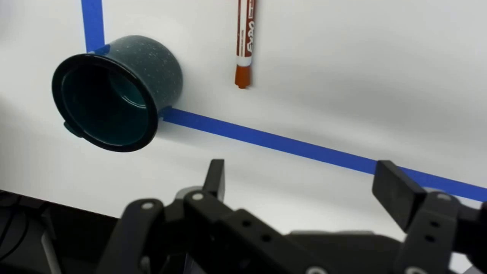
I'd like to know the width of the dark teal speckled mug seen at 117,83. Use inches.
Approx. 5.1 in.

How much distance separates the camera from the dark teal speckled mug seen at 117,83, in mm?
Approx. 341 mm.

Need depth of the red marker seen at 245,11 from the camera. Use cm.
Approx. 27.0 cm.

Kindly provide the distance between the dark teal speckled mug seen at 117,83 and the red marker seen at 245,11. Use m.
Approx. 0.181 m.

